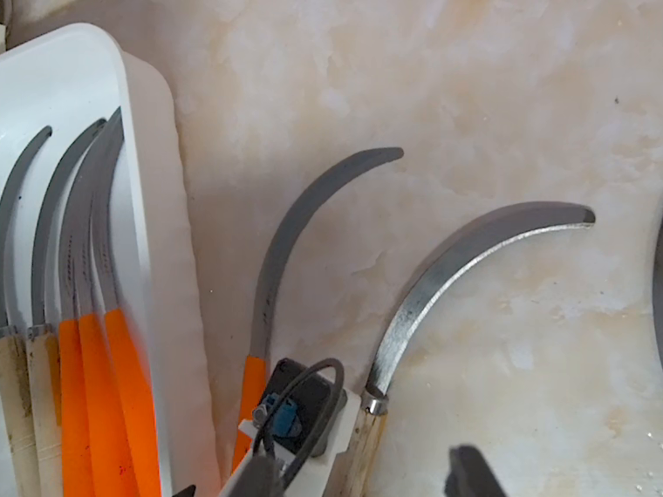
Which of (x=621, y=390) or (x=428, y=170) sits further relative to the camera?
(x=428, y=170)

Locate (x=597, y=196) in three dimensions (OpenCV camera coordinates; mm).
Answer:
(153, -29, 328)

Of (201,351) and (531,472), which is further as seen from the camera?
(201,351)

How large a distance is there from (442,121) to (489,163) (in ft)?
0.13

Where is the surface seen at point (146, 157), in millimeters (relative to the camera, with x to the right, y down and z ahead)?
(-123, -59, 396)

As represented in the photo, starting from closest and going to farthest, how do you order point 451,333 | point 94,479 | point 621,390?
point 621,390 < point 451,333 < point 94,479

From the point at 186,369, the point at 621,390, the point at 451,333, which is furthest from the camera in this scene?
the point at 186,369

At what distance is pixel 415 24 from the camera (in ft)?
1.23

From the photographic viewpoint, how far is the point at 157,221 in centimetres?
39.7

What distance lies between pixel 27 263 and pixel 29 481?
16.0cm

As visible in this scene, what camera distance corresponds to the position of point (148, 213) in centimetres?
38.7

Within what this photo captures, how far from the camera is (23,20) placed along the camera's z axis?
1.783ft

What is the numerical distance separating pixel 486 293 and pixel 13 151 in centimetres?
42.7

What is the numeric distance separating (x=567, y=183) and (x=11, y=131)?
463 mm

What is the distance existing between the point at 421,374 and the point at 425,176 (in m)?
0.12

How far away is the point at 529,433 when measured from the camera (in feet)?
1.14

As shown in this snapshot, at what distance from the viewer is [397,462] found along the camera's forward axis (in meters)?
0.38

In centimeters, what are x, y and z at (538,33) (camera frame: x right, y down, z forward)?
(12.8, -12.4, 34.0)

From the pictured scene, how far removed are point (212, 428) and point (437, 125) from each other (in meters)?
0.25

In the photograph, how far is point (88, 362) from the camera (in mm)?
478

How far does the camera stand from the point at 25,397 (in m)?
0.51

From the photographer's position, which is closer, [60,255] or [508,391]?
[508,391]

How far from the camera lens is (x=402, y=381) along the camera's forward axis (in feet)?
1.25
